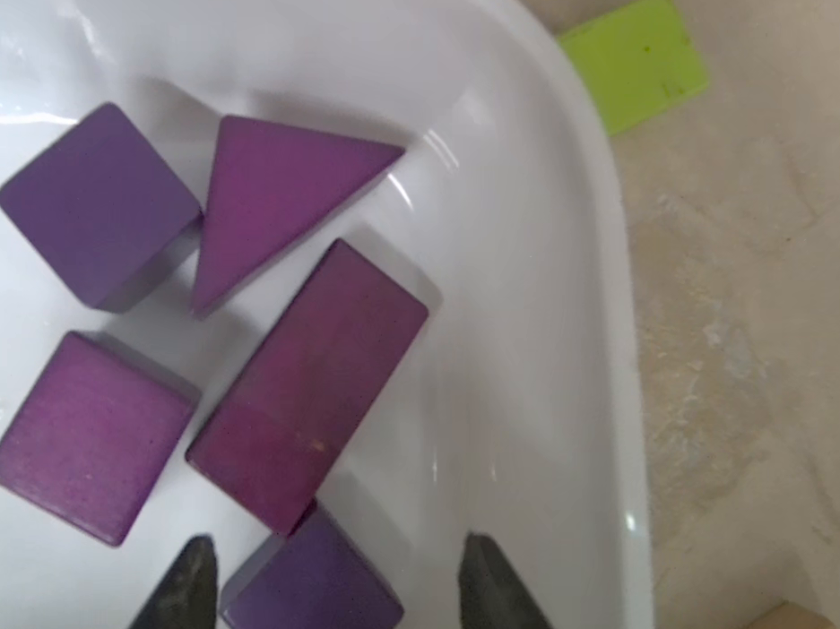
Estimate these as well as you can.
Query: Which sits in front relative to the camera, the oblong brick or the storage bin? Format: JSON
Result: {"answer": "storage bin"}
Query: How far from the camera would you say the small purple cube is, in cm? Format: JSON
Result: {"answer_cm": 13}
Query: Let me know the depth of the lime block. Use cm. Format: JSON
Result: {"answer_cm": 17}
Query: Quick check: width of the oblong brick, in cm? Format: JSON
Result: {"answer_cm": 3}
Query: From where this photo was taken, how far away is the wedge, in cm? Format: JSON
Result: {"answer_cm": 13}
